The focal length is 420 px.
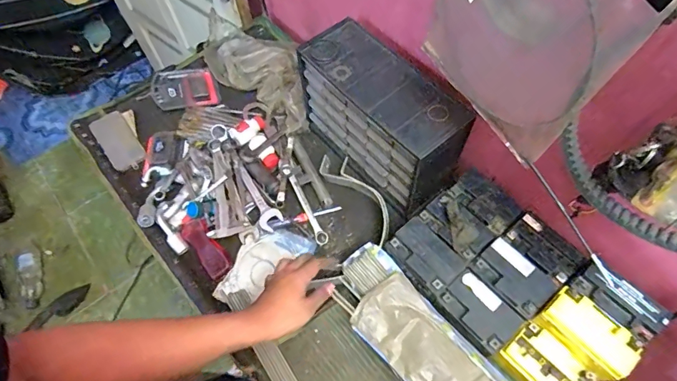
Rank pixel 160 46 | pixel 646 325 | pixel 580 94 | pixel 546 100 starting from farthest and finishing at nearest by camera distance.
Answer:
pixel 160 46 > pixel 646 325 > pixel 546 100 > pixel 580 94

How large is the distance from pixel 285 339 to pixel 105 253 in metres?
1.174

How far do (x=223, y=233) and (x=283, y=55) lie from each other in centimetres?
41.4

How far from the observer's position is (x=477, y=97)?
0.503 metres

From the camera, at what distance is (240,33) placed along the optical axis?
97.1 centimetres

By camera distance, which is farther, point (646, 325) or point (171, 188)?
point (171, 188)

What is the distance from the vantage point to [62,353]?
16.02 inches

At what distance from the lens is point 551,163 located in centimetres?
65.2

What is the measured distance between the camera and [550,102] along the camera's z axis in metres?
0.413

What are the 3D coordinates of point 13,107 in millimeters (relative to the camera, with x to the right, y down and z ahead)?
(-1501, -385, 1927)

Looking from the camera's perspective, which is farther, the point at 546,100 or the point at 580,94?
the point at 546,100

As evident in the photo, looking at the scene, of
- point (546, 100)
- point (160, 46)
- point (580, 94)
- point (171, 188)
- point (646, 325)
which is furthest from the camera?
point (160, 46)

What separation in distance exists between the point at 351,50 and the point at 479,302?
44.9 centimetres

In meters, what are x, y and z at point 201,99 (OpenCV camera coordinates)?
(-0.300, -0.199, 0.914)

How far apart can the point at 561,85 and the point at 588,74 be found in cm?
3.0

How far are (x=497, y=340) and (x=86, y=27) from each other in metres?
1.915

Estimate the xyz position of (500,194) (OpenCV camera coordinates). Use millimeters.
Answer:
(264, 7, 680)

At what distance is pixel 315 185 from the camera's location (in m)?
0.798

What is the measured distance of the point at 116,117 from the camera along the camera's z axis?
2.806ft

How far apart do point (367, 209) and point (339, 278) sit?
0.475 feet

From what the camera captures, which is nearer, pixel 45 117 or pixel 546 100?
pixel 546 100

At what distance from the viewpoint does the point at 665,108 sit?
42.8 centimetres

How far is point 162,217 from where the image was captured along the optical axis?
0.775m
